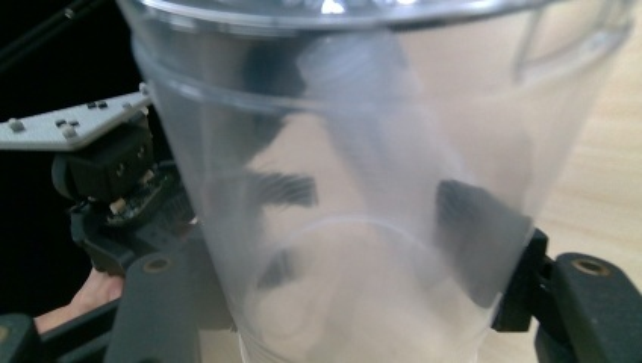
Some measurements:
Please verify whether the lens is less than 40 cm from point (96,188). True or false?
true

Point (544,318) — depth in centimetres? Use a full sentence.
Point (544,318) lies at roughly 7.2 cm from the camera.

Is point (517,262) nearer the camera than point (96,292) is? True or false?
true

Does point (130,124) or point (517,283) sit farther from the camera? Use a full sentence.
Of point (130,124) and point (517,283), the one farther from the camera is point (130,124).

